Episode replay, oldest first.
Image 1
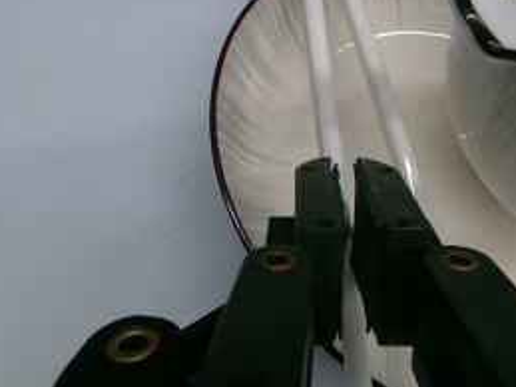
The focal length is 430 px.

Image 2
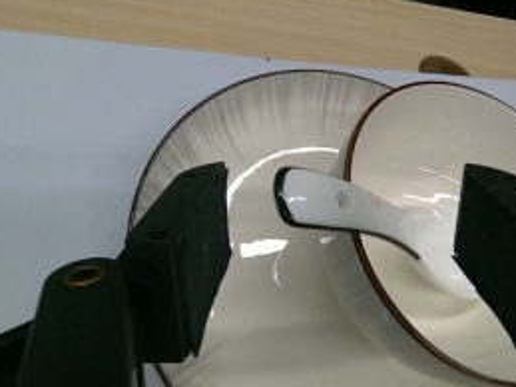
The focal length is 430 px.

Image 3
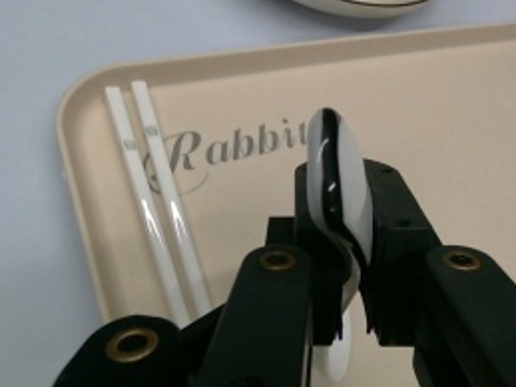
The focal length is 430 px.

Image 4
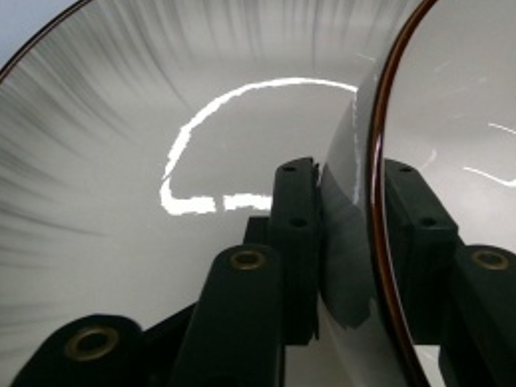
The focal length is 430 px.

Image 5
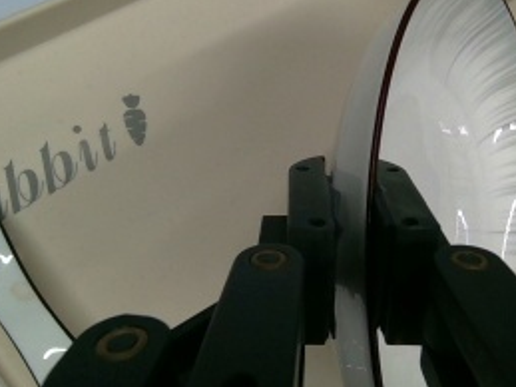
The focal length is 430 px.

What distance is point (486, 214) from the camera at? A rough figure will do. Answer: Looking through the camera, point (486, 214) is about 0.19 m away.
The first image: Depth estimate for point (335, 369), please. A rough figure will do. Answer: Relative to the camera, point (335, 369) sits at a depth of 0.12 m.
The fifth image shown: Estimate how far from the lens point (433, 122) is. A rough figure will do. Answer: From where the picture was taken, point (433, 122) is about 0.17 m away.
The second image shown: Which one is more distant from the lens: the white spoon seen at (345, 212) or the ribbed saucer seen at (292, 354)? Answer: Checking the white spoon seen at (345, 212) against the ribbed saucer seen at (292, 354), the farther from the camera turns out to be the ribbed saucer.
